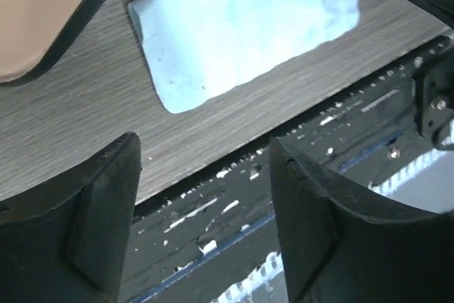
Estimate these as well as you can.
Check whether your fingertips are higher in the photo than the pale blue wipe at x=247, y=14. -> nope
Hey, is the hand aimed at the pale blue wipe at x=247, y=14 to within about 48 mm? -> yep
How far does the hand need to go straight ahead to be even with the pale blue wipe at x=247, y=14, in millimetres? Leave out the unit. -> 83
